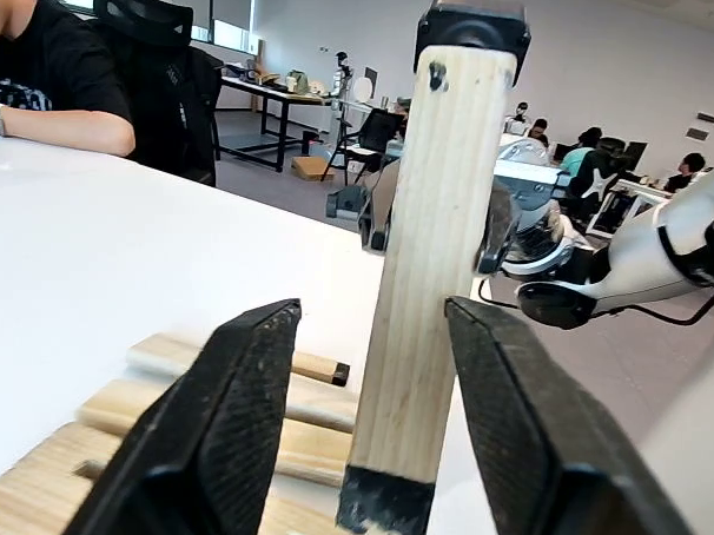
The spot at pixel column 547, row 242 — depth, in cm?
Somewhere near 31.6 cm.

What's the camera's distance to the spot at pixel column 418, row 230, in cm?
About 11.2 cm from the camera.

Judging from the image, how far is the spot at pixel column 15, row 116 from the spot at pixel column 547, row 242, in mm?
About 968 mm, straight-line.

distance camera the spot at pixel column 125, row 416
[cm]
That's 24.1 cm.

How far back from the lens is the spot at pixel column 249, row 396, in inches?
The depth is 2.6 in.

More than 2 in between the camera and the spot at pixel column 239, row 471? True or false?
true

